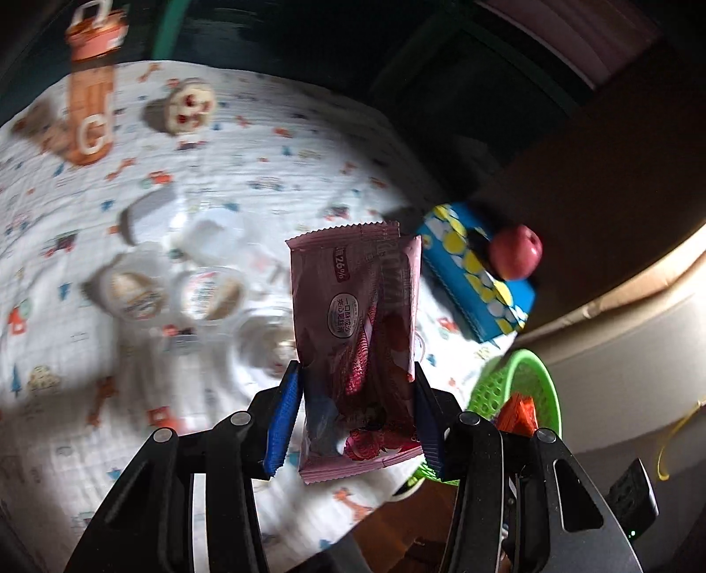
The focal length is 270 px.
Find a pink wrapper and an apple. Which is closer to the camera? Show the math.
Pink wrapper: at (356, 275), depth ≈ 11.1 cm
Apple: at (516, 247), depth ≈ 32.6 cm
Compare the depths: 11.1 < 32.6
Closer to the camera: pink wrapper
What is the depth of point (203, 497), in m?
0.155
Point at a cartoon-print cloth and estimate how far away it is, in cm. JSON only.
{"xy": [292, 154], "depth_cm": 39.4}
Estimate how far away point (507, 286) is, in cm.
37.4
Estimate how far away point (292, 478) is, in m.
0.199
